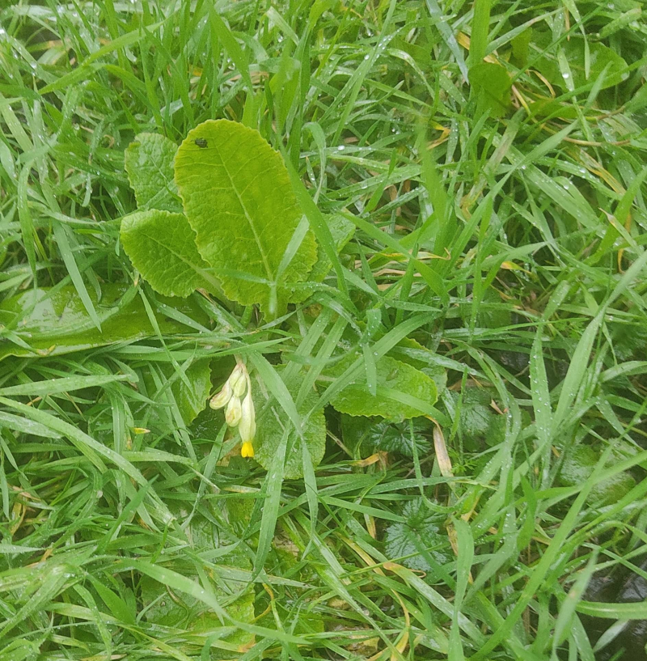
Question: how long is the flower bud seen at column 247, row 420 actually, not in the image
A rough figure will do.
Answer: 2cm

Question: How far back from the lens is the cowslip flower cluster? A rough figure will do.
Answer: 30cm

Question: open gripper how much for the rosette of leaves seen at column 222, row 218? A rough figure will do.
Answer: 8cm

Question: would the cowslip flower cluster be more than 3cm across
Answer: No

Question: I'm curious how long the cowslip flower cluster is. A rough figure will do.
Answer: 3cm

